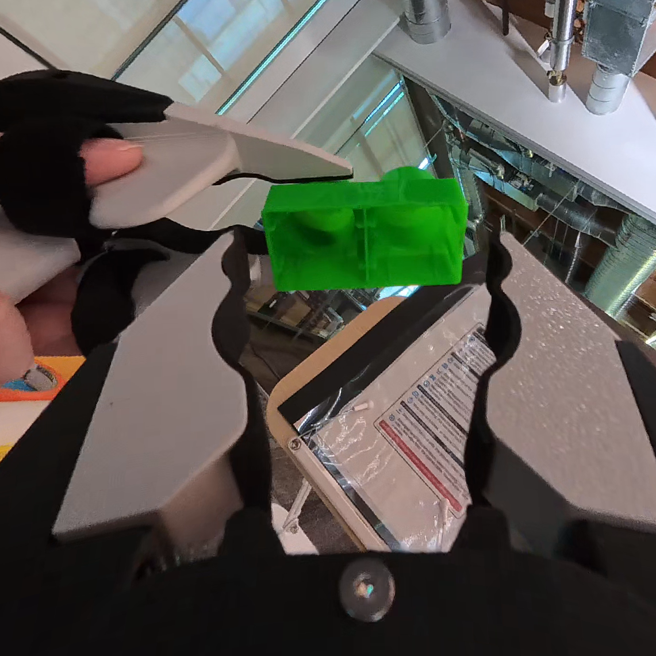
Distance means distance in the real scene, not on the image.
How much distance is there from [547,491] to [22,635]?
0.210ft

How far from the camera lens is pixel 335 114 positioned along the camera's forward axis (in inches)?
141.38

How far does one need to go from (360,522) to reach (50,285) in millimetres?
381

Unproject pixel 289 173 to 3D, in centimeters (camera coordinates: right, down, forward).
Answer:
(-1.3, -5.4, 15.5)

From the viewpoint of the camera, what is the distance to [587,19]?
2021mm

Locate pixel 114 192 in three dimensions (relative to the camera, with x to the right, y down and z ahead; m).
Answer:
(-0.061, -0.040, 0.137)

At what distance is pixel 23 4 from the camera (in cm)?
224.3

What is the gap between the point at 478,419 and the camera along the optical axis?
7.5 centimetres

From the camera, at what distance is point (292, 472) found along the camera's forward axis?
2623 mm

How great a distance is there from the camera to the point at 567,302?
0.095m

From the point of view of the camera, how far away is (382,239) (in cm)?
14.7

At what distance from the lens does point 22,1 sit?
2.231 meters

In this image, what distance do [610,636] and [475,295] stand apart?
21.75 inches

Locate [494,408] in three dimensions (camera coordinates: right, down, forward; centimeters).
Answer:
(2.8, 1.3, 7.6)

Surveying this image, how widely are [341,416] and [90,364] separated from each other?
1.485 feet

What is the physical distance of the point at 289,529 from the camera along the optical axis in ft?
2.064
